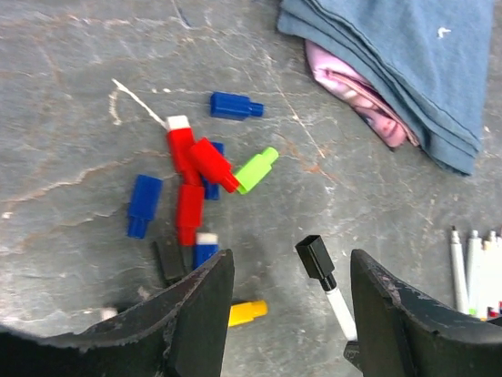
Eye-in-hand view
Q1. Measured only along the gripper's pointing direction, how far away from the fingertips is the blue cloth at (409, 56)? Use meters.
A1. about 0.179 meters

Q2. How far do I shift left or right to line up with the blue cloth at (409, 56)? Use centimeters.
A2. 8.9 centimeters right

